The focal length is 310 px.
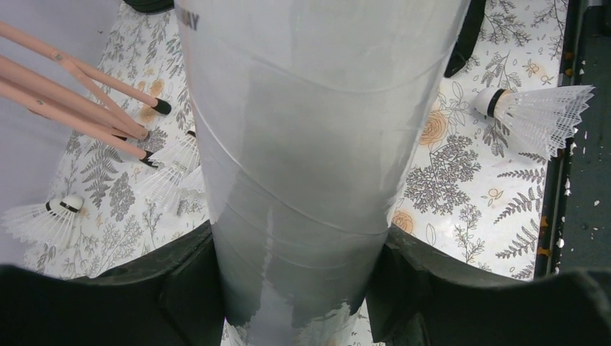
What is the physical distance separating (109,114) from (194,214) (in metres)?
0.177

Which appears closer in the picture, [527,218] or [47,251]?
[527,218]

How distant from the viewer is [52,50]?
0.330m

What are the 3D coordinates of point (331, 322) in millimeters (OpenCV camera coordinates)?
(8, 48, 101)

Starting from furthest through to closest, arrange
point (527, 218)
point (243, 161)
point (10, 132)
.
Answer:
point (10, 132)
point (527, 218)
point (243, 161)

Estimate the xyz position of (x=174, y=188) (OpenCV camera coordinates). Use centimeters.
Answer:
(-17.3, 1.6, 40.4)

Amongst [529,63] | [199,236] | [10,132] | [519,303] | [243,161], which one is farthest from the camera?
[10,132]

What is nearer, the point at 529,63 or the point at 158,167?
the point at 529,63

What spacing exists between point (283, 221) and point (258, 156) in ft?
0.058

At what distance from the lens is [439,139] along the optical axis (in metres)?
0.313

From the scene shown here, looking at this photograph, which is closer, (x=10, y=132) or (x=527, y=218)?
(x=527, y=218)

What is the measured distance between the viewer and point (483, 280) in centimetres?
6.5

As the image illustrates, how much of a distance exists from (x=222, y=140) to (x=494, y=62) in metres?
0.339

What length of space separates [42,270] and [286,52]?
25.15 inches

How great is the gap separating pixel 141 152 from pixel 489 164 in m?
0.425

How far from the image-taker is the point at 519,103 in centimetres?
27.5

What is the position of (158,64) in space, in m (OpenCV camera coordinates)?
(-0.247, -0.185, 0.509)

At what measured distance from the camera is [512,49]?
0.308 meters

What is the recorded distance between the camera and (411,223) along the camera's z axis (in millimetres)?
304

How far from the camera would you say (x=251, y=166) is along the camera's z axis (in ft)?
0.214

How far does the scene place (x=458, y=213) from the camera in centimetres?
29.0

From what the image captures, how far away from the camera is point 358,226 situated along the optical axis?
7.7 centimetres

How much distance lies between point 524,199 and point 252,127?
0.297m
